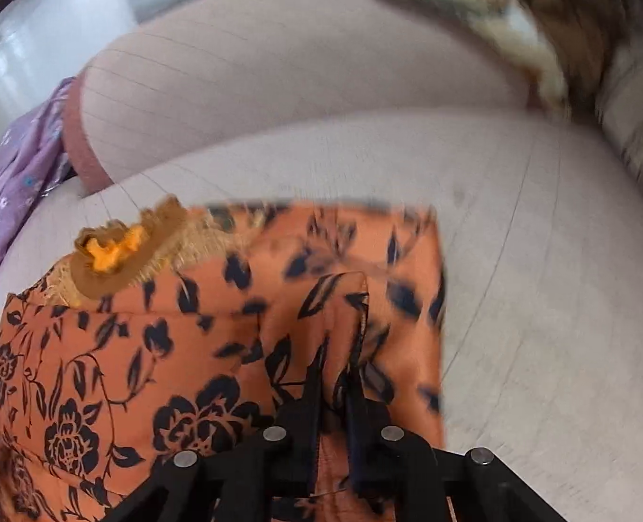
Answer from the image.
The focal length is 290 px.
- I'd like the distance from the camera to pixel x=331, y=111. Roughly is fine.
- 0.34 meters
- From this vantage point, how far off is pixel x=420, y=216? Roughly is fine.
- 0.19 meters
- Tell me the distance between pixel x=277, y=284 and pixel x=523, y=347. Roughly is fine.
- 0.16 meters
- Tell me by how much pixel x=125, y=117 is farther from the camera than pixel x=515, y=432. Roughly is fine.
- 0.19 meters
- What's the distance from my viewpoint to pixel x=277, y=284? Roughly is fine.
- 0.18 meters
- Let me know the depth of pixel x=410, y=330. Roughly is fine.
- 0.15 meters
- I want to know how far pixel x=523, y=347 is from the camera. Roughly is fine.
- 0.14 meters
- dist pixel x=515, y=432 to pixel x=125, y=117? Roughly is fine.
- 0.53 meters
